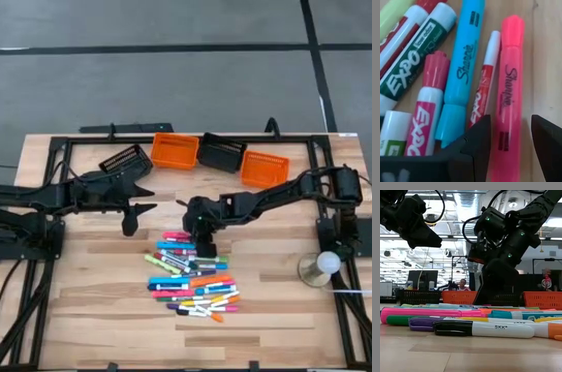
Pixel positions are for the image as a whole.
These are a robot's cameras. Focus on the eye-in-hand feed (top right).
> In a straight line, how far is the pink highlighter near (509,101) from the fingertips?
12 mm
